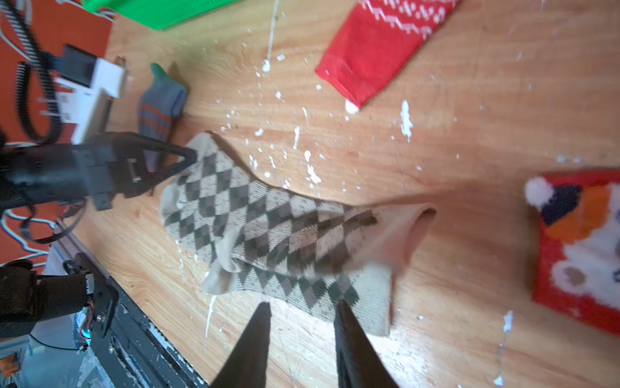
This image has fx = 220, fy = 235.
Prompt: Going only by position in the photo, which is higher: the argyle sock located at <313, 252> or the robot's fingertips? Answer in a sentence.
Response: In the photo, the argyle sock located at <313, 252> appears higher than the robot's fingertips.

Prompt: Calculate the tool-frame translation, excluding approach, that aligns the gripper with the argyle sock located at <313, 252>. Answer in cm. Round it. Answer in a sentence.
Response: Aligning the claw with the argyle sock located at <313, 252> in the end effector's frame takes 1 cm to the right and 4 cm down.

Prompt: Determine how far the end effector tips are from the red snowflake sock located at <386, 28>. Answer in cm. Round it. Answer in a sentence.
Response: The red snowflake sock located at <386, 28> sits 21 cm from the gripper's fingertips.

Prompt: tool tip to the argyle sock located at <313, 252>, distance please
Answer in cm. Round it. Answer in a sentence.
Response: From the fingertips, the distance to the argyle sock located at <313, 252> comes to 9 cm.

